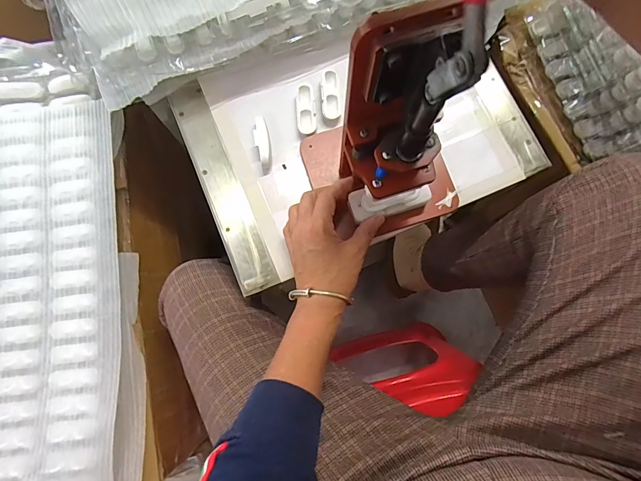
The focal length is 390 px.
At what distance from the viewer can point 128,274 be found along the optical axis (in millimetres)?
527

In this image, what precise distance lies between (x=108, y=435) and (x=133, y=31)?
0.45m

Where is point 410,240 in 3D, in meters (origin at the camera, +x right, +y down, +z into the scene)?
(0.164, 0.000, 0.708)

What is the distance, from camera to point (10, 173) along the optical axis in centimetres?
53.0

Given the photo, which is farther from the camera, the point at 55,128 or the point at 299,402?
the point at 55,128

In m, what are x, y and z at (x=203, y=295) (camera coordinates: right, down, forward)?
(-0.138, 0.065, 0.458)

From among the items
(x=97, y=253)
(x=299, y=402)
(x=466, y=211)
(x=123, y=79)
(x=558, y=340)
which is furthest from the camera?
(x=466, y=211)

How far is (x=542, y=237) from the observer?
447 millimetres

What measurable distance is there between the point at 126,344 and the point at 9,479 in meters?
0.18

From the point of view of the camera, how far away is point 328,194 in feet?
1.30

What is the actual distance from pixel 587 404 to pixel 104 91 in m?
0.59

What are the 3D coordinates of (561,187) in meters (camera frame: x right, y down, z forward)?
(0.281, -0.062, 0.451)

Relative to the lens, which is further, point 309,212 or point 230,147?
point 230,147

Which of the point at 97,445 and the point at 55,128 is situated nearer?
the point at 97,445

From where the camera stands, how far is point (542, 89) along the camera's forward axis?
54.4 centimetres

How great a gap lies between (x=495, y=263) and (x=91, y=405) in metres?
0.55

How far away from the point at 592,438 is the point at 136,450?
489mm

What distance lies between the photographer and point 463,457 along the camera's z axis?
32.7 cm

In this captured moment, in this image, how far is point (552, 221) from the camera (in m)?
0.43

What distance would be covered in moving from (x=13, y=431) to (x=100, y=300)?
0.582ft

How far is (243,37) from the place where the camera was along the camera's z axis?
0.45 meters

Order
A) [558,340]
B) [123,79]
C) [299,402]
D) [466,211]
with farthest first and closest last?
[466,211] > [123,79] > [558,340] > [299,402]

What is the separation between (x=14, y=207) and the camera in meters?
0.52
